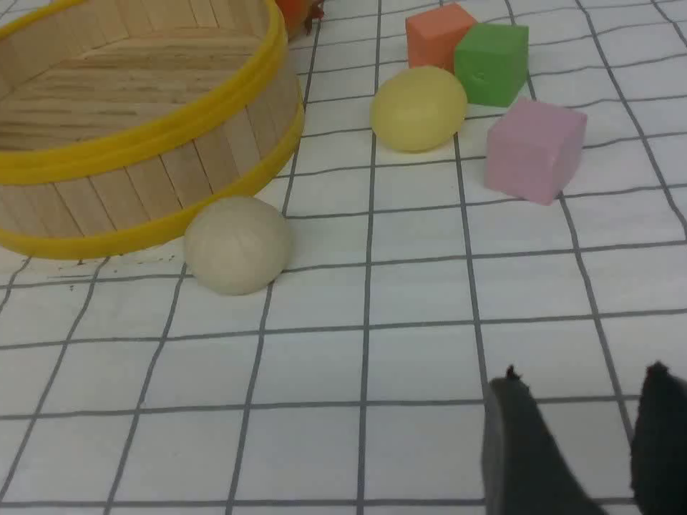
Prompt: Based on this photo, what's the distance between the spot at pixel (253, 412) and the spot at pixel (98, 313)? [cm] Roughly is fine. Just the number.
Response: 11

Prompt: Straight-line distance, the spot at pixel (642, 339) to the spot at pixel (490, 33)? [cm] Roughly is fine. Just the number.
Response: 21

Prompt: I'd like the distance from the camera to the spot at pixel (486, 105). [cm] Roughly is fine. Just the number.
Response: 40

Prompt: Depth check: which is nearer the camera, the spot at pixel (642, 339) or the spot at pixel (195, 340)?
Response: spot at pixel (642, 339)

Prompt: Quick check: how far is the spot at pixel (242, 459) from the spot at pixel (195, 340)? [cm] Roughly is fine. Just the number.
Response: 7

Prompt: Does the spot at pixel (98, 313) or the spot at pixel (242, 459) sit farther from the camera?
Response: spot at pixel (98, 313)

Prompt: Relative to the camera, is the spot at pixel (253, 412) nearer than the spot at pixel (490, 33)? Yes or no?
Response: Yes

